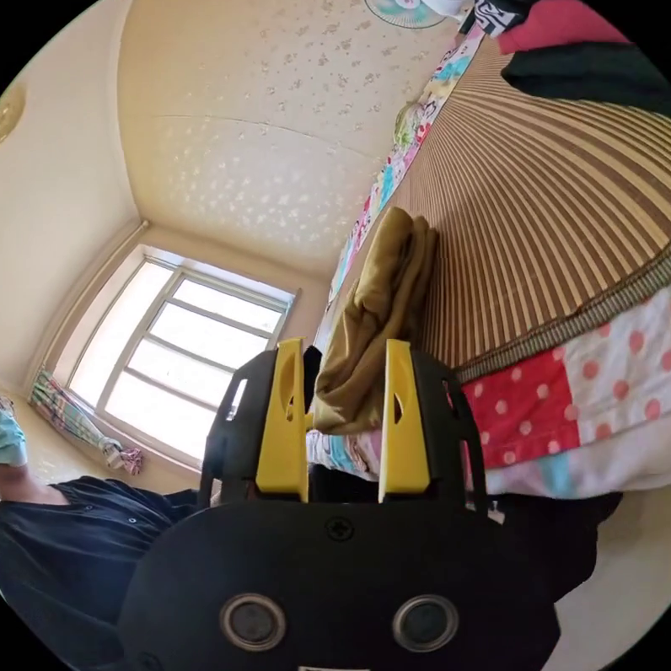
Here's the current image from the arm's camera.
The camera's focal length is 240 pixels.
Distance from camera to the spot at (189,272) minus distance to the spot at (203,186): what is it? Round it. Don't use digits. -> sixty-one centimetres
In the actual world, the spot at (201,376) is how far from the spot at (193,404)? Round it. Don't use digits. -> twenty-eight centimetres
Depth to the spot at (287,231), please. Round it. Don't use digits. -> two hundred twenty centimetres
